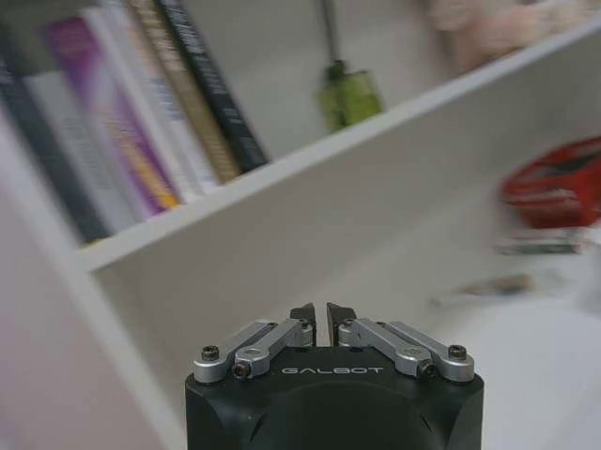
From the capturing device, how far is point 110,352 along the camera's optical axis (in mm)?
291

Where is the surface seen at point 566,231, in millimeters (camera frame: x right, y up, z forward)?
(482, -3, 668)

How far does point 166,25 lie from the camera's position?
0.368 m

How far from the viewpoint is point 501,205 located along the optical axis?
2.642ft

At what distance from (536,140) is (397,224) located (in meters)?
0.457

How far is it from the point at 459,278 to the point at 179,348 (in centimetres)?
53.6

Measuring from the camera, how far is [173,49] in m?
0.354

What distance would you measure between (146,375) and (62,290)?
0.273 m

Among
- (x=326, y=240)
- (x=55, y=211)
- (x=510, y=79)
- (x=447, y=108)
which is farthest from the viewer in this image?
(x=510, y=79)

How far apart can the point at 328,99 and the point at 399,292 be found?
14.64 inches

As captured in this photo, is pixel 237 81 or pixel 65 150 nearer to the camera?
pixel 65 150

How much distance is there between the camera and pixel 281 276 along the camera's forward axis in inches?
23.88

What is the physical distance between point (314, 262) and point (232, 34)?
39.1 centimetres

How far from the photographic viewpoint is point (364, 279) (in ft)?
2.188

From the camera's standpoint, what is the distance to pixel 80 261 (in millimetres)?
286

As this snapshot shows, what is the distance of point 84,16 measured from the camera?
0.352m

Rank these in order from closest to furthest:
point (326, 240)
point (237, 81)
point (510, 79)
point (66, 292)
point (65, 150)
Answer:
point (65, 150)
point (66, 292)
point (237, 81)
point (326, 240)
point (510, 79)

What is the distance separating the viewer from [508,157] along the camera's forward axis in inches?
32.52

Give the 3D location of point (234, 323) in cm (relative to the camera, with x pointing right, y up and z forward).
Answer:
(-10.5, -14.7, 57.4)

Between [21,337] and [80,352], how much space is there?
0.235 ft

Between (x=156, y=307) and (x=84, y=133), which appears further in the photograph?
(x=156, y=307)

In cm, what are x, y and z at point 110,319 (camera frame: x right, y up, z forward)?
(-15.3, -7.2, 29.3)

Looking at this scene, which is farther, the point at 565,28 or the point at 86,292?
the point at 565,28
